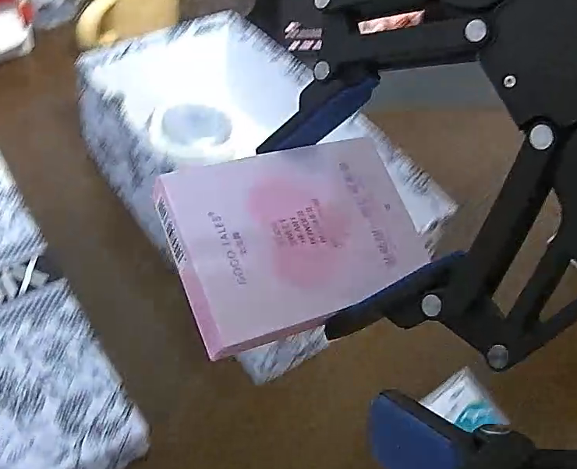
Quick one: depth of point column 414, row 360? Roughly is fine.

approx. 17 in

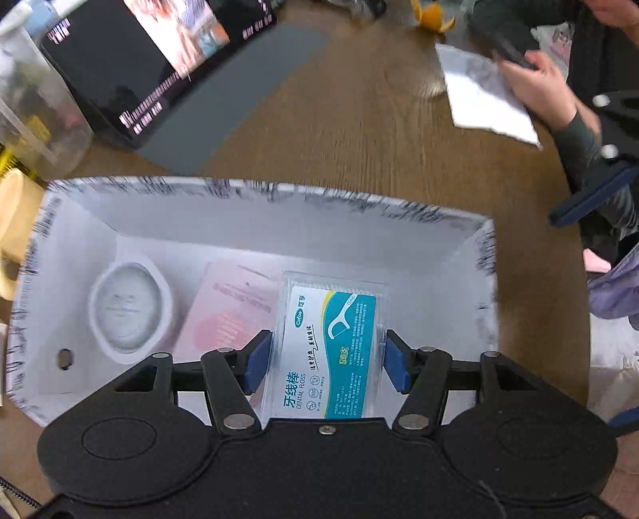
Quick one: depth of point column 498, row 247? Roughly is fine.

approx. 9 in

